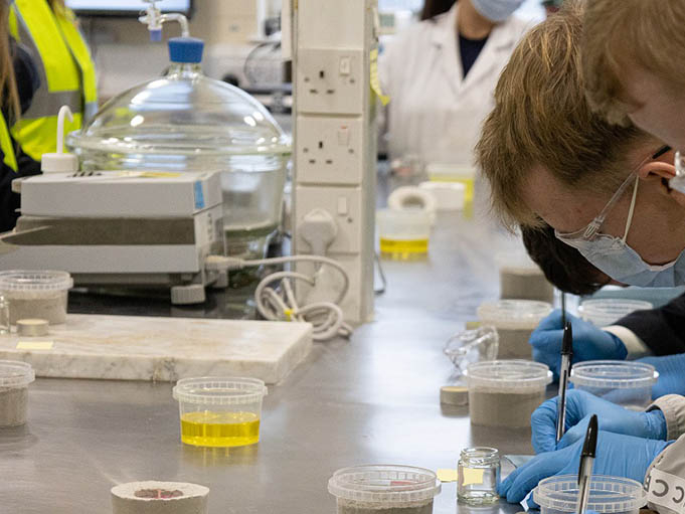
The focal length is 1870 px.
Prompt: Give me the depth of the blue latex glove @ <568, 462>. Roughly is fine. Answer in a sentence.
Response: The camera depth at the blue latex glove @ <568, 462> is 1.6 m.

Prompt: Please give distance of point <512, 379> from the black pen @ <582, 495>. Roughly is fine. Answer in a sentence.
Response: The direct distance between point <512, 379> and the black pen @ <582, 495> works out to 0.5 m.

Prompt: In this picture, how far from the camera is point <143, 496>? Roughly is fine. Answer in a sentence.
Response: From the viewpoint of this photo, point <143, 496> is 1.5 m away.

